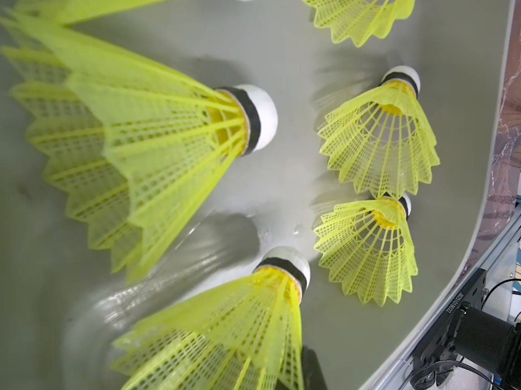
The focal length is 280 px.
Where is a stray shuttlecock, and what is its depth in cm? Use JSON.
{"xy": [363, 244], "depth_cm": 19.8}
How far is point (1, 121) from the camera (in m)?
0.081
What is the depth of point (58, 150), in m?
0.092
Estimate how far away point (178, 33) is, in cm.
10.7
